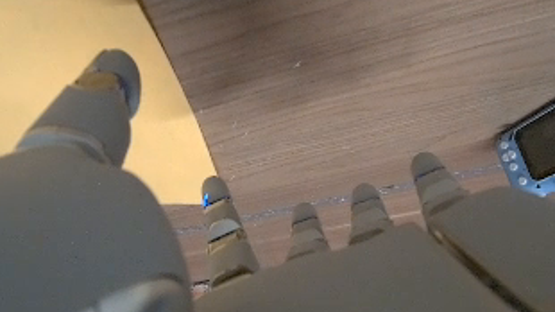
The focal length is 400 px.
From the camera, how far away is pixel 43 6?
0.547 ft

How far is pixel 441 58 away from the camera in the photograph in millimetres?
242

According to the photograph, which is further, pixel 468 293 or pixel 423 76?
pixel 423 76

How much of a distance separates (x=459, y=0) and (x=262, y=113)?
0.12 m

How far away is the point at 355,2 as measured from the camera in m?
0.20

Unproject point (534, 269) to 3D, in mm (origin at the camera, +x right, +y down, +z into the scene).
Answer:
(39, 16, 65)

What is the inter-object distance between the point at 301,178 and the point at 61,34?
23.2 cm

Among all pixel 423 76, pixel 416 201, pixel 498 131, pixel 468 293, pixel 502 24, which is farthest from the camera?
pixel 416 201

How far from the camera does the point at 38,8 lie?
167mm

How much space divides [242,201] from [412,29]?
23.1cm

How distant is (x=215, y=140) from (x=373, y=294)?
0.748ft

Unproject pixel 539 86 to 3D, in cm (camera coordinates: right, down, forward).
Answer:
(17.6, -4.3, 28.5)

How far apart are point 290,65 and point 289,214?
244mm

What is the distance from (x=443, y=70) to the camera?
0.832 ft

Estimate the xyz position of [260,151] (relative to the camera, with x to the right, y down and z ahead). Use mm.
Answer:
(-15, -3, 309)

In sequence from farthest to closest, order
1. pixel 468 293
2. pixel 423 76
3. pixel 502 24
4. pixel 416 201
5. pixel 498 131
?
pixel 416 201 → pixel 498 131 → pixel 423 76 → pixel 502 24 → pixel 468 293

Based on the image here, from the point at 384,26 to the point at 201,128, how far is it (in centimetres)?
12.9

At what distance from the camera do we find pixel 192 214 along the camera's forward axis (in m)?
0.41

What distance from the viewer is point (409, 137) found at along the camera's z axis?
0.33m

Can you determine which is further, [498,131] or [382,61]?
[498,131]

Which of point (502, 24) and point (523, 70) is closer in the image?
point (502, 24)

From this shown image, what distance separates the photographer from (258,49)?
0.21m

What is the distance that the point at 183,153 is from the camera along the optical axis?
292mm
